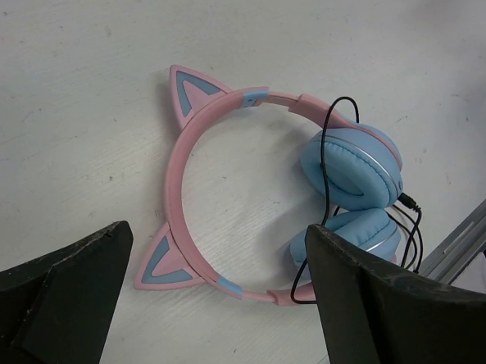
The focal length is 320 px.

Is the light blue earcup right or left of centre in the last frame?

right

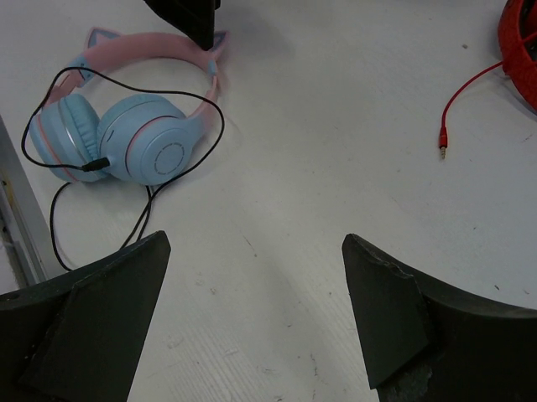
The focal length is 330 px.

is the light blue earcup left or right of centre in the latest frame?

left

